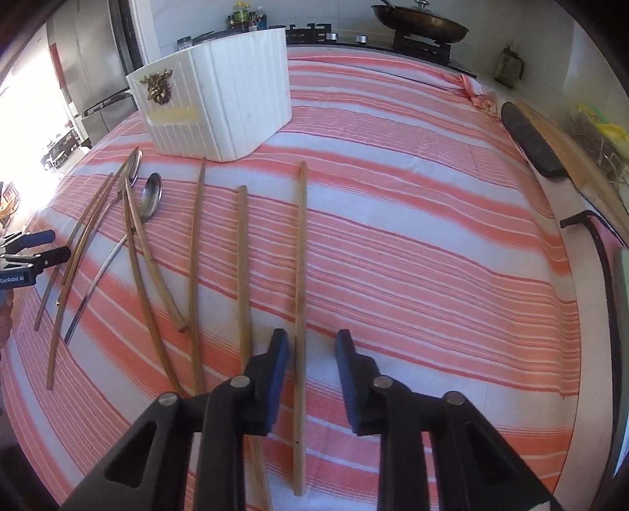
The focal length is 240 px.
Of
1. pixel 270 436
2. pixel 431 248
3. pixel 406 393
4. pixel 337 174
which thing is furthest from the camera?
pixel 337 174

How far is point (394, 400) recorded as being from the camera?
6.7 centimetres

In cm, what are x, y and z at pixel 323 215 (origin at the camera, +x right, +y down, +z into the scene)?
(1.0, -4.0, 17.2)

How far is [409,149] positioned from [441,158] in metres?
0.036

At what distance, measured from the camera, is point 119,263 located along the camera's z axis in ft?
0.517

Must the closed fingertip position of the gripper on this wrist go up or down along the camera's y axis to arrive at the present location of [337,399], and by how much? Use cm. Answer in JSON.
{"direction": "down", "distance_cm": 2.9}

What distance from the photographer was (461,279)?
0.461 feet

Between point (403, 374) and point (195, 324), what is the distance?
12.3 cm

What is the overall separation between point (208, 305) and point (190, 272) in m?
0.029

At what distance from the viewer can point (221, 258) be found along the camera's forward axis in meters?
0.157

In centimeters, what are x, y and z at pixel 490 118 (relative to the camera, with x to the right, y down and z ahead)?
(36.4, -31.0, 30.8)

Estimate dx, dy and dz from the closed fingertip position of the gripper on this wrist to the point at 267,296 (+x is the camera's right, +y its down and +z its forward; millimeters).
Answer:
(-26, -21, 12)

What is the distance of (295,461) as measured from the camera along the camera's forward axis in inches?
3.69

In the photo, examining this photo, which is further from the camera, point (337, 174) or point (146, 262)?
point (337, 174)

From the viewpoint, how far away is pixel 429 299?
136 mm

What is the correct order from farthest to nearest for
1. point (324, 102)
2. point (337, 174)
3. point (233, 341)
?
point (324, 102), point (337, 174), point (233, 341)

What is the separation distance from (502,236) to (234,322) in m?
0.216

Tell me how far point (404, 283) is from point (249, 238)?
0.108 m

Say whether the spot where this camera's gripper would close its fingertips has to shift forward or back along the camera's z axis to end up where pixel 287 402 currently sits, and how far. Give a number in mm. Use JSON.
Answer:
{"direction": "back", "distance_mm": 18}

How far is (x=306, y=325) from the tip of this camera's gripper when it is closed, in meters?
0.008

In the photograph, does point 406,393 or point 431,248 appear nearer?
point 406,393

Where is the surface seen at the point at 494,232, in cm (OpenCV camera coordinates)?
(15.5, -3.2, 15.8)

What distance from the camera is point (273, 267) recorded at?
15.2 centimetres

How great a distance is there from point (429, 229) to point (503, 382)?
0.397ft

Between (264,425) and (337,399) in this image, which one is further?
(337,399)

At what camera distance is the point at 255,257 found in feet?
0.512

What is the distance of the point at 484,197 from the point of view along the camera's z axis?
0.583 ft
